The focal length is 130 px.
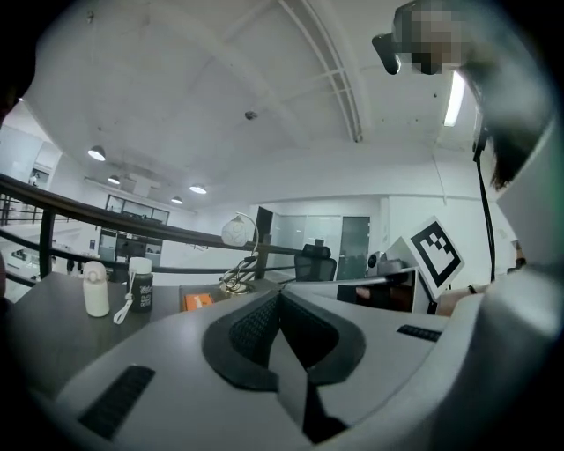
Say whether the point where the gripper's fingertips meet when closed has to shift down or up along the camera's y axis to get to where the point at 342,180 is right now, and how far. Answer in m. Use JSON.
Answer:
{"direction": "up", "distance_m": 0.948}

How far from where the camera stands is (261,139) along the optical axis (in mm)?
2965

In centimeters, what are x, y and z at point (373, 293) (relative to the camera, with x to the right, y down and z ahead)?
(8.4, 6.2, 9.7)

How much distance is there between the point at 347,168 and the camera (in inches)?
93.67

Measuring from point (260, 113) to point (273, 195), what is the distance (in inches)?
74.29

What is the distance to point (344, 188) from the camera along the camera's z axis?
236.2 cm

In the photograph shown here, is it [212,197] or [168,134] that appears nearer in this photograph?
[168,134]

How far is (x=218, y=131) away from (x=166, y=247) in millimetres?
5744

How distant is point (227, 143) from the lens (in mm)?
3066

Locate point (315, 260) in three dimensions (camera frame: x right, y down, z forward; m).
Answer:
(0.442, 0.421, 1.535)

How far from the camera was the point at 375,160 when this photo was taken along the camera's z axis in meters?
2.082

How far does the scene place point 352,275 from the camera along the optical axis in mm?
3386

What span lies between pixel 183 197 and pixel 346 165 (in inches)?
257.65

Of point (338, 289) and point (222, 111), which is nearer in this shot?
point (338, 289)

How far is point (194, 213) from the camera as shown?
5.967 metres

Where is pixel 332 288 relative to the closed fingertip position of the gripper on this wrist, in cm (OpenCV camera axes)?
(4.1, 0.5, 0.1)

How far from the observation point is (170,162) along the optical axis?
345.1cm

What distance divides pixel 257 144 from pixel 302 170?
1.389m

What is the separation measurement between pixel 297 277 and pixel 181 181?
564.0 centimetres

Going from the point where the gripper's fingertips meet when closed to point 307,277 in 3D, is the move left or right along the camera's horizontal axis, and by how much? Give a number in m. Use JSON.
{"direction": "right", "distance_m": 0.319}

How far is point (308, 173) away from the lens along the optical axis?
2.850m

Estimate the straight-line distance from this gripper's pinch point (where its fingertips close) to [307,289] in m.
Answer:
0.027

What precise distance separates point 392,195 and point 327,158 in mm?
1529

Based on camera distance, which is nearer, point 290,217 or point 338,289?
point 338,289

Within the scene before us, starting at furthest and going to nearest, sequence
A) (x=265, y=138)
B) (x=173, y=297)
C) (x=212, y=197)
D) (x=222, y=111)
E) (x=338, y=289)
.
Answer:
(x=212, y=197)
(x=265, y=138)
(x=222, y=111)
(x=173, y=297)
(x=338, y=289)

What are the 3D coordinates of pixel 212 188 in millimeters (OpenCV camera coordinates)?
(-2613, -1476, 4846)

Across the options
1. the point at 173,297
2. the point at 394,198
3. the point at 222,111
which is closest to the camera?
the point at 173,297
